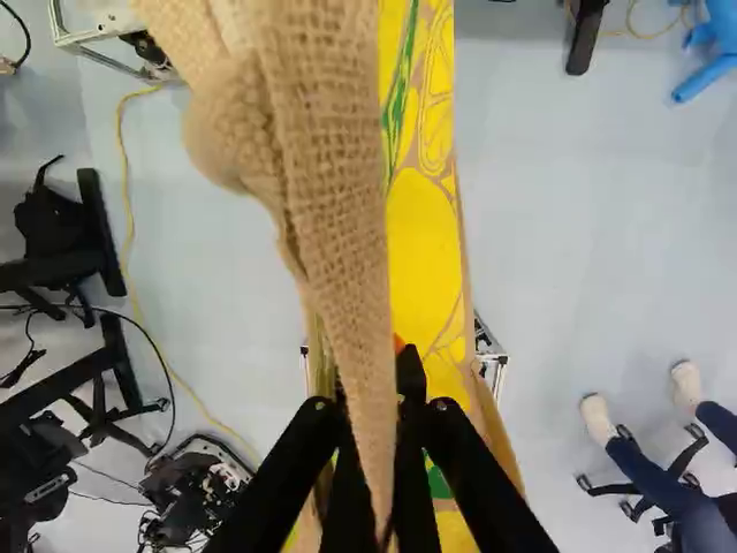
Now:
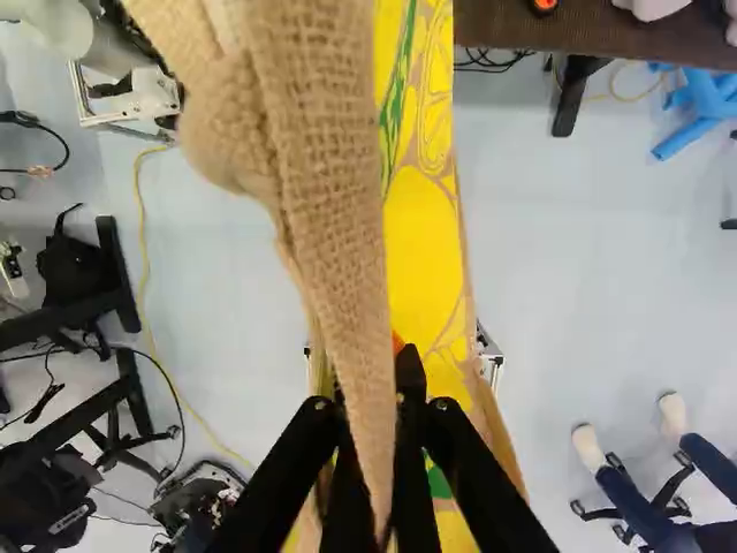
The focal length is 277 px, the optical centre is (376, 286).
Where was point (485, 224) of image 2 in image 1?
[492, 173]
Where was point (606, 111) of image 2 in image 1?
[622, 48]
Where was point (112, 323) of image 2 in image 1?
[95, 286]
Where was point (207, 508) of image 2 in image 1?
[198, 483]
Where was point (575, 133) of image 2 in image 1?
[590, 70]
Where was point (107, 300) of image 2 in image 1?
[90, 259]
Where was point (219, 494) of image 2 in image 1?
[210, 469]
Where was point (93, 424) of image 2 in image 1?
[76, 394]
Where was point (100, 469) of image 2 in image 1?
[86, 442]
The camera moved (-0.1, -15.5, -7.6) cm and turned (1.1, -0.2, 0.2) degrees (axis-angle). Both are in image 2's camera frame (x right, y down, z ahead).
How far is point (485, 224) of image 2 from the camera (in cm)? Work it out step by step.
Same point in image 1: (492, 173)
Lens distortion: small
Without the rotation = (492, 173) rotated by (-1.1, 0.2, -0.2) degrees = (492, 179)
Parallax in y = 179 - 224 = -45 px
Pixels from centre = 179 - 286 = -107 px
Depth = (focal length * move down - pixels from centre * move ahead) / parallax = (277 * (-15.5) - (-107) * (-7.6)) / (-45) = (-4293.5 - 813.2) / (-45) = -5106.7 / (-45) = 113.5 cm
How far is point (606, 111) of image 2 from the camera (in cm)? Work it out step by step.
Same point in image 1: (622, 48)
Lens distortion: too large to triangulate
Depth by eye ~ 97.7 cm
